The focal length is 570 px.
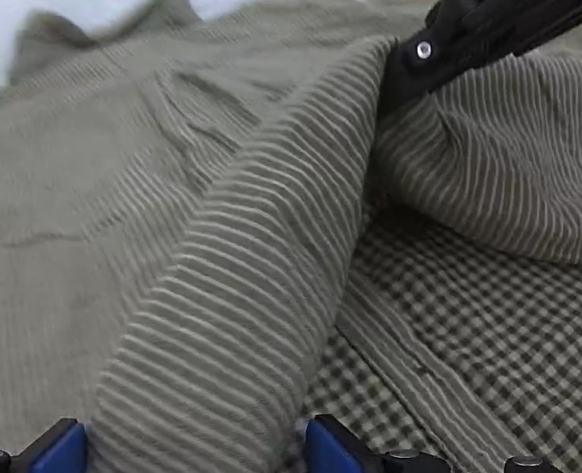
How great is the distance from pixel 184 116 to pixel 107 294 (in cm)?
16.5

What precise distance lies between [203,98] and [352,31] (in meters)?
0.15

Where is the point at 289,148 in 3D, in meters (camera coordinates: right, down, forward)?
(0.000, -0.024, 0.155)

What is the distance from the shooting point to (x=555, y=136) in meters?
0.24

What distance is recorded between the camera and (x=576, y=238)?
0.714ft

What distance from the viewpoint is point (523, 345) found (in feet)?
0.63

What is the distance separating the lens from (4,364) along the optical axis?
7.76 inches

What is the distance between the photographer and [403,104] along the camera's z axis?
0.673 ft

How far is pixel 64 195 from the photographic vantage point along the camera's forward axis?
0.30 metres

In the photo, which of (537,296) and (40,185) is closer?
(537,296)

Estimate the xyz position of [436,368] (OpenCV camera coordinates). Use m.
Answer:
(0.051, 0.044, 0.188)

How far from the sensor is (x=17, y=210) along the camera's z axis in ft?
0.96

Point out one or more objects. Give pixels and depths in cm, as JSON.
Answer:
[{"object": "checked cloth", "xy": [555, 371], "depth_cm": 17.9}]

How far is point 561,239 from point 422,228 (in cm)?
6.2

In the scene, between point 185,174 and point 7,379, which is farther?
point 185,174

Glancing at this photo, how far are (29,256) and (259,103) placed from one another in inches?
6.93

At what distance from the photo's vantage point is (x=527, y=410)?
0.17 meters

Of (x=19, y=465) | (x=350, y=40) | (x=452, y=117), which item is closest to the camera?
(x=19, y=465)
